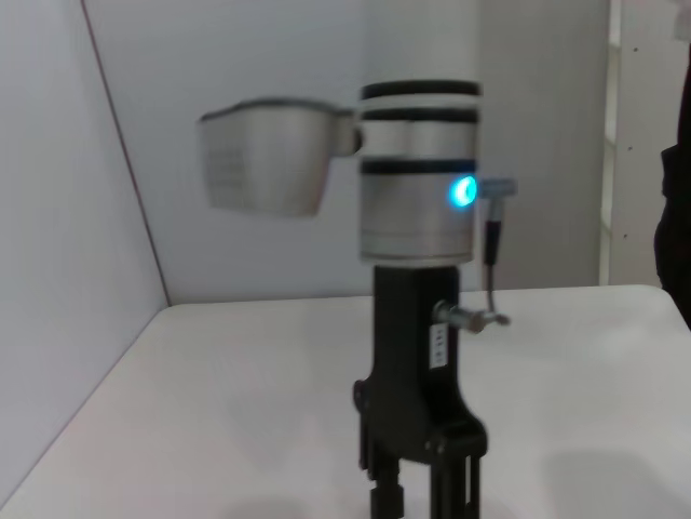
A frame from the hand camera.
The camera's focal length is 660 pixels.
- What's the as-the-crow-flies distance from the spot at pixel column 215, row 97 to the spot at pixel column 352, row 313?
(A) 1355 mm
(B) 617 mm
(C) 2973 mm
(D) 281 mm
- (D)
- Next, the distance between the spot at pixel column 572, row 181 and the spot at pixel column 18, row 503.
(A) 687 mm
(B) 1010 mm
(C) 1485 mm
- (C)
- Say the depth of the spot at pixel column 563, row 72.
(A) 334 mm
(B) 1571 mm
(C) 724 mm
- (B)
- For the spot at pixel column 18, row 503 and the spot at pixel column 572, row 181, whose distance to the camera is larger?
(A) the spot at pixel column 572, row 181
(B) the spot at pixel column 18, row 503
- (A)
